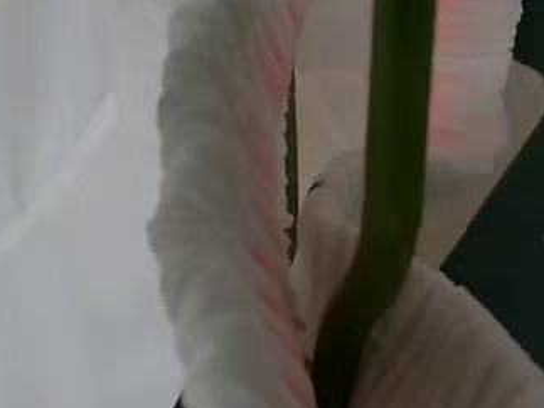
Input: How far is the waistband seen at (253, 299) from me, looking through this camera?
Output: The estimated depth of the waistband seen at (253, 299) from the camera is 3.5 in.
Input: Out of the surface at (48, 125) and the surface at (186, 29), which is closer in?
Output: Checking the surface at (48, 125) against the surface at (186, 29), the one with less depth is the surface at (186, 29).
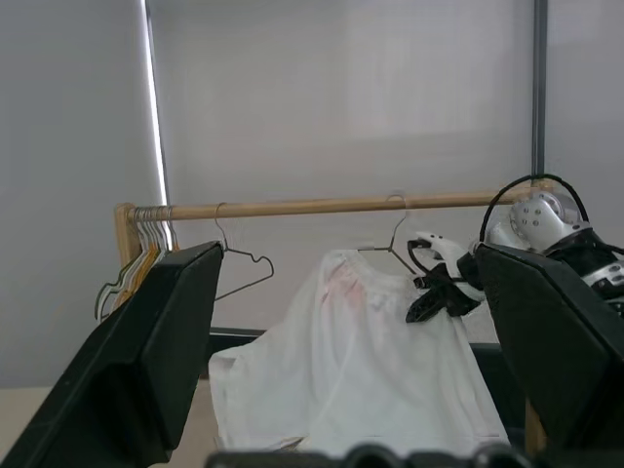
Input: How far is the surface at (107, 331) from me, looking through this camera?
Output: The estimated depth of the surface at (107, 331) from the camera is 2.6 in.
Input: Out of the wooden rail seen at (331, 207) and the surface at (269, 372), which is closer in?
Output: Checking the wooden rail seen at (331, 207) against the surface at (269, 372), the one with less depth is the surface at (269, 372).
